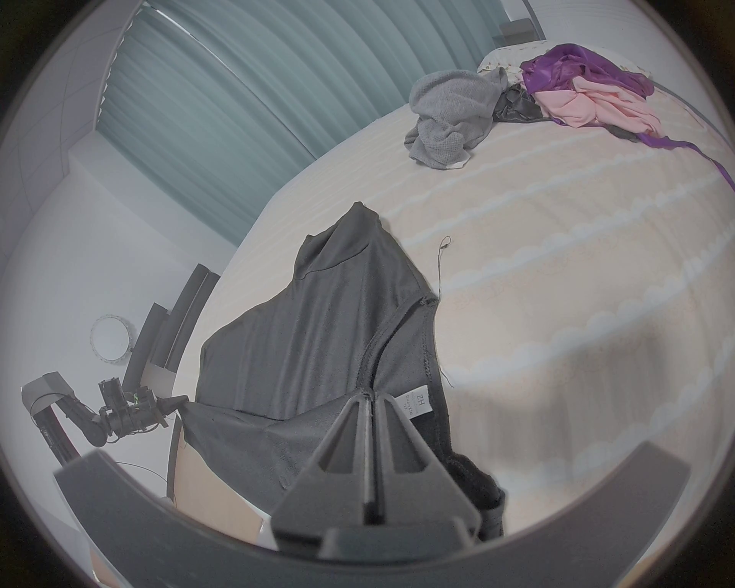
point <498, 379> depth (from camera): 11.2 cm.
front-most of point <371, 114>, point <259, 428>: Point <259, 428>.
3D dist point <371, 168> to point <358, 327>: 40.3 cm.
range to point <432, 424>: 11.6 cm.
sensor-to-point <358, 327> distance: 19.1 cm.
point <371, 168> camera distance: 42.1 cm.
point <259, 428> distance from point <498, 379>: 24.6 cm.
